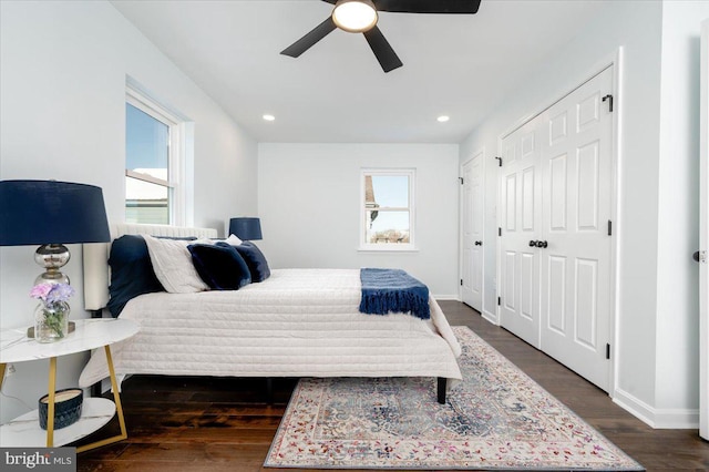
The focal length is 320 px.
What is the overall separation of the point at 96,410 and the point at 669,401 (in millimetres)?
2895

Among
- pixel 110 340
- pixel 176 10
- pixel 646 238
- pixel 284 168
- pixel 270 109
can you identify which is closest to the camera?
pixel 110 340

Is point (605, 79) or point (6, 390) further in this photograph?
point (605, 79)

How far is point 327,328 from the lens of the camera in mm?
1878

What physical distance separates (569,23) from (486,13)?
2.08ft

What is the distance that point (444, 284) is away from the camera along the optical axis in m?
5.08

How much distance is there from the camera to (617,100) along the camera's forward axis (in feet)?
6.29

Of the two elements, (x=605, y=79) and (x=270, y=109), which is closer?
(x=605, y=79)

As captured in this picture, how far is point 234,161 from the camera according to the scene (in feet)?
13.5

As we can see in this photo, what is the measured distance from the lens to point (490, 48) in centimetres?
246

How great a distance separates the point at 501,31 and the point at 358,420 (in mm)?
2688

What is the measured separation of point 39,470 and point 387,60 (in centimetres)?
265

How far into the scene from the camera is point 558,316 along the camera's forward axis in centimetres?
250

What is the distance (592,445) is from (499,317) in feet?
6.78

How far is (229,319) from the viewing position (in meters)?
1.86

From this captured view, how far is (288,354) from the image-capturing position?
6.10 feet

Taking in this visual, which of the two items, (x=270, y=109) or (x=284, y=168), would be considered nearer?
(x=270, y=109)

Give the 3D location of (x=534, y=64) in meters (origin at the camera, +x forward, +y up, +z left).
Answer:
(2.72, 1.45, -1.53)

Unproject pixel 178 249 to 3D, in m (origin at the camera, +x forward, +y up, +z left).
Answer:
(2.10, -0.09, 1.15)

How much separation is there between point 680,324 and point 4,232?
3.07 meters

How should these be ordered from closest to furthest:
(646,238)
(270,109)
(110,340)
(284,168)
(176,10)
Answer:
(110,340) < (646,238) < (176,10) < (270,109) < (284,168)

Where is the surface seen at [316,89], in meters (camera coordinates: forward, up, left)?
(3.19, 1.46, 0.38)

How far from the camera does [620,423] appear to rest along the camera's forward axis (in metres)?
1.70
